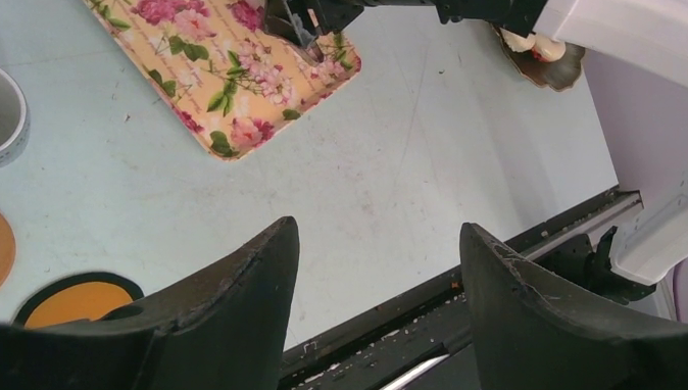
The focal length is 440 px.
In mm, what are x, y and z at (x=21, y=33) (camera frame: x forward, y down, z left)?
(369, -131, 258)

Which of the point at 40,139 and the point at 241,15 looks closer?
the point at 40,139

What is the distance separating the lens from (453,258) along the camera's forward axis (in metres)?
0.555

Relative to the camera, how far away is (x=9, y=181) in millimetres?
353

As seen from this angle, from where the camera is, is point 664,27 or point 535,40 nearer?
point 664,27

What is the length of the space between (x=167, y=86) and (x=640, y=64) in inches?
15.22

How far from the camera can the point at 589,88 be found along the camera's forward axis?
0.822 metres

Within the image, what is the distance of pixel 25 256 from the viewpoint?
351 millimetres

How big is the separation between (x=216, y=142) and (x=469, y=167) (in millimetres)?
336

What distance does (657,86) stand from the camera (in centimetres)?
72.0

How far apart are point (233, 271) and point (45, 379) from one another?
0.178 ft

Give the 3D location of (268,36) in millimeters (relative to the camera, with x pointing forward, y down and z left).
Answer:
(468, -169, 79)

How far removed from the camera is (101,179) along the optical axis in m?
0.382

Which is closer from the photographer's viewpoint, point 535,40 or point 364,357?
point 364,357

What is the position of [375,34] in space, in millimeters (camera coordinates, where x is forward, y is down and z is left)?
(545, -203, -40)

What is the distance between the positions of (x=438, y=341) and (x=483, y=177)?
23.1 centimetres

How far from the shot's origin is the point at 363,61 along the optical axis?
530 mm

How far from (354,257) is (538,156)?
14.69 inches

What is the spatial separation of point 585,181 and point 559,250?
161 millimetres

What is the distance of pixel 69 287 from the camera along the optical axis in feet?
1.185

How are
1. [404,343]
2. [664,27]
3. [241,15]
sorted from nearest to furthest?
[664,27] → [241,15] → [404,343]

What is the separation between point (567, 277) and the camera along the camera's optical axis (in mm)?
594

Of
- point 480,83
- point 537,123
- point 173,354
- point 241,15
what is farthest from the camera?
point 537,123
